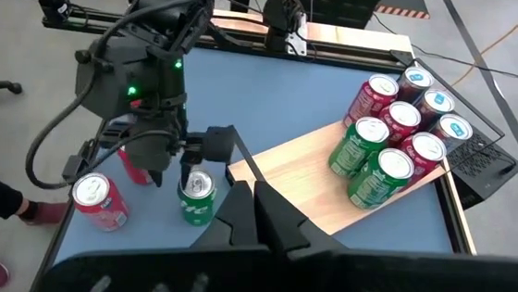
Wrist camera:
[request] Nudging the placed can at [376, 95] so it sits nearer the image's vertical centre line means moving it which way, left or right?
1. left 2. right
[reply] 1.
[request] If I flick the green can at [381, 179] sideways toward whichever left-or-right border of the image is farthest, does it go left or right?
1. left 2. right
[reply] 1.
